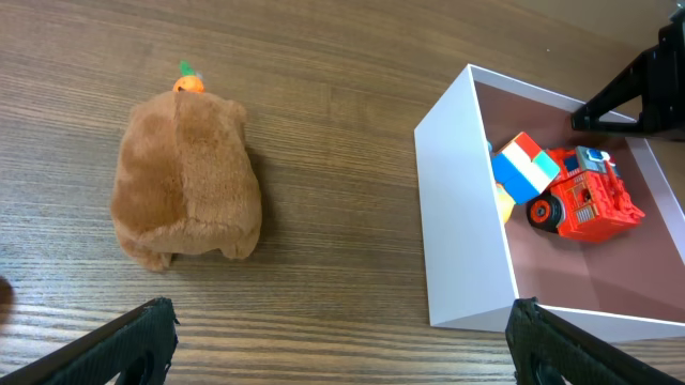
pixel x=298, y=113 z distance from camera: 12.4 inches.
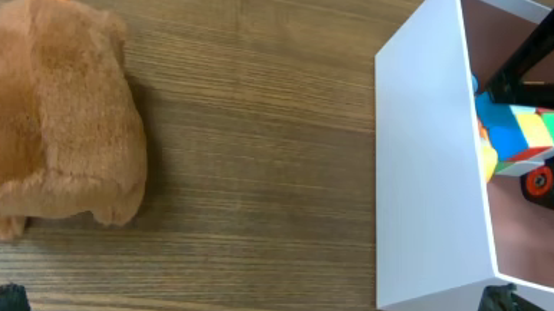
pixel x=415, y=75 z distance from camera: 11.5 inches.
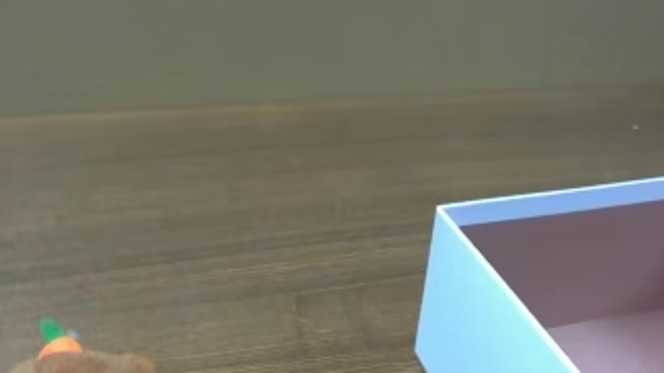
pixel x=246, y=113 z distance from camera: 23.6 inches.
